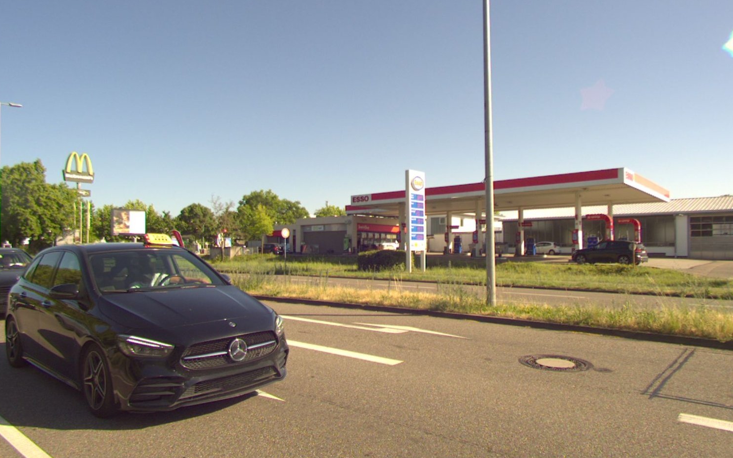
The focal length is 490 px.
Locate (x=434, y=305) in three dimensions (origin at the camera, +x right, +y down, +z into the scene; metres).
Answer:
(1.39, 1.54, 10.09)

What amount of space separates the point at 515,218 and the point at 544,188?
89.8 feet

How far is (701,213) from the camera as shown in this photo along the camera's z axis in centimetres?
4766

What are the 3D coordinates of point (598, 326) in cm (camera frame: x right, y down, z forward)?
(378, 154, 807)

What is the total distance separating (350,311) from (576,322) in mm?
4651

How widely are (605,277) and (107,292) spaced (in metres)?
23.3

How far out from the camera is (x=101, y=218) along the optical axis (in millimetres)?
75657

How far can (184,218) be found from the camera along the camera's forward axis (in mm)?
71438

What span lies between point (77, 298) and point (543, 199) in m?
40.9

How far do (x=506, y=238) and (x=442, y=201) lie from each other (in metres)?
22.0

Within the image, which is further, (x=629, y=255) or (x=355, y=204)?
(x=355, y=204)

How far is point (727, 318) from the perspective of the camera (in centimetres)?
741

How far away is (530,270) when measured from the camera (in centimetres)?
3113

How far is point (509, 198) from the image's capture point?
3940 cm

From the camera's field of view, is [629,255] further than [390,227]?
No

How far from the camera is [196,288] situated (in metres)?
5.29

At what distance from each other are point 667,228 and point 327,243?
1406 inches

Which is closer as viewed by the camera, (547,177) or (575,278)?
(575,278)

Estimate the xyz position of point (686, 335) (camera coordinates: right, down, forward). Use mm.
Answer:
(4648, 1509, 7208)

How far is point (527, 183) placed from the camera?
35.1 m

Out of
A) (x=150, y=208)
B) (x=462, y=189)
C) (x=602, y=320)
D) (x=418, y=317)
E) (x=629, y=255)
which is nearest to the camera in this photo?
(x=602, y=320)

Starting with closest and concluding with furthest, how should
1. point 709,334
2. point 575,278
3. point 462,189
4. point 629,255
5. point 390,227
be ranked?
point 709,334 < point 575,278 < point 629,255 < point 462,189 < point 390,227

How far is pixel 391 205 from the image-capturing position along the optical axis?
4555 cm
